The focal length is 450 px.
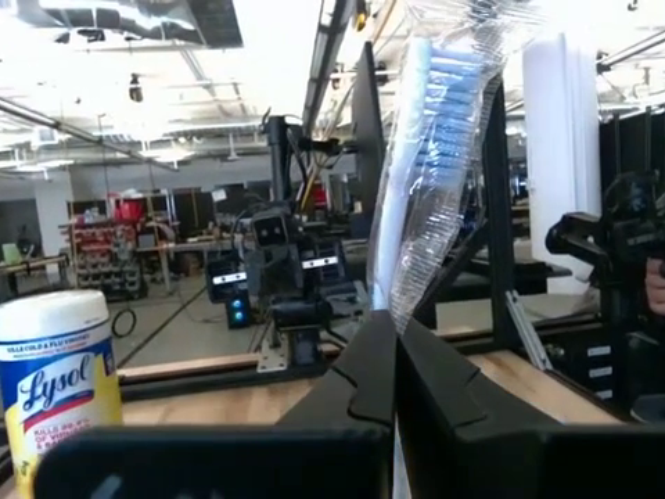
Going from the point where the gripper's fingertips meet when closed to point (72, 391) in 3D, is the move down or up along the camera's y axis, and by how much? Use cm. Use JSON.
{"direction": "down", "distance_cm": 13.1}

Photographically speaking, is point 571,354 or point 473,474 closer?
point 473,474

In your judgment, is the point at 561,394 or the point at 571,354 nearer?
the point at 561,394

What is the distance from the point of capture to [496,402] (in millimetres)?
63

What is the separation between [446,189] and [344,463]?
89 millimetres

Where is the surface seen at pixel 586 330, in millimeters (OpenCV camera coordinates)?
(481, 153, 823)

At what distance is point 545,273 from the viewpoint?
1112 millimetres

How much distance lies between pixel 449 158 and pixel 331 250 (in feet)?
1.682

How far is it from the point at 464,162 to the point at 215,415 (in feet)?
2.169

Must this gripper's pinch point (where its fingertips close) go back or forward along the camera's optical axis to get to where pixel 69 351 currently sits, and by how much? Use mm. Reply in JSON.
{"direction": "forward", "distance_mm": 369}

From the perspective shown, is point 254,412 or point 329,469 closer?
point 329,469

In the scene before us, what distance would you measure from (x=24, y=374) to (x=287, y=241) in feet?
1.055

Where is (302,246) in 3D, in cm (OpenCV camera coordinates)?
(-4.0, -0.5, 62.6)

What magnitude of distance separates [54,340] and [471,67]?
501mm

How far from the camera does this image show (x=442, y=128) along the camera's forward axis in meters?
0.113

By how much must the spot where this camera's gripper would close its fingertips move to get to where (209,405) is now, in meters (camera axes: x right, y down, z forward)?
(-0.208, 0.227, 0.605)

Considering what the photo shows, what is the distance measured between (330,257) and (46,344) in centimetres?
34.1

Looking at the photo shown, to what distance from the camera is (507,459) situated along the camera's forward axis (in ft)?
0.144

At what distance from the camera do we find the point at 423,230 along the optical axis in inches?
4.49

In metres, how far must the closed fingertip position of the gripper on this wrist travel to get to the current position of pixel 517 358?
0.750

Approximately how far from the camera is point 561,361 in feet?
2.682

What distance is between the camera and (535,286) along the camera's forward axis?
1.112 metres

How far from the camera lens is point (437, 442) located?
0.220 ft

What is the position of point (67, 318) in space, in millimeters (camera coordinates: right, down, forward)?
(-278, 72, 479)

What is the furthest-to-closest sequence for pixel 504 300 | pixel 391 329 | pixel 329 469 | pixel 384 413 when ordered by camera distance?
pixel 504 300 → pixel 391 329 → pixel 384 413 → pixel 329 469

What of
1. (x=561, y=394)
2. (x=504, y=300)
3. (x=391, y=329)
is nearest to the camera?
(x=391, y=329)

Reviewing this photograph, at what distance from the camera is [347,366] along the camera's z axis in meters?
0.076
